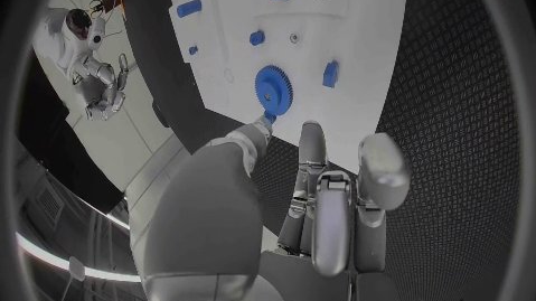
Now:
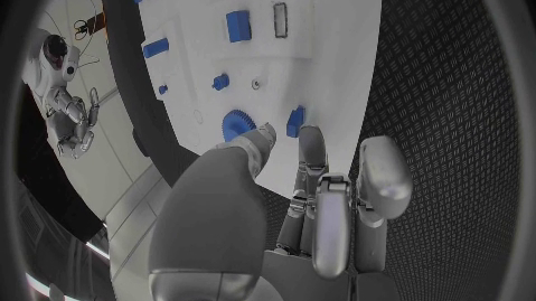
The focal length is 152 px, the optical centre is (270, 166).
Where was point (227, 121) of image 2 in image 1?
[261, 76]
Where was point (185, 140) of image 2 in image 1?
[212, 102]
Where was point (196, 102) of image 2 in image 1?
[228, 60]
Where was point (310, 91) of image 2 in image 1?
[345, 46]
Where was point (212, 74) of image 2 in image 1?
[247, 31]
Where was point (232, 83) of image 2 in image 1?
[268, 39]
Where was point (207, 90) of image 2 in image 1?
[241, 47]
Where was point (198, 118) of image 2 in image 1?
[229, 76]
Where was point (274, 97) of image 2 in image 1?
[310, 52]
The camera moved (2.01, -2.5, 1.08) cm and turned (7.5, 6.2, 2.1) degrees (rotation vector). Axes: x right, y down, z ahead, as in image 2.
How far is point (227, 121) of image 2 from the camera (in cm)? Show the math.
Match in image 1: (261, 76)
Lens distortion: too large to triangulate
Depth by eye ~ 18.9 cm
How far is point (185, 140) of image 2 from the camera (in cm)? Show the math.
Match in image 1: (212, 102)
Lens distortion: too large to triangulate
Depth by eye ~ 31.7 cm
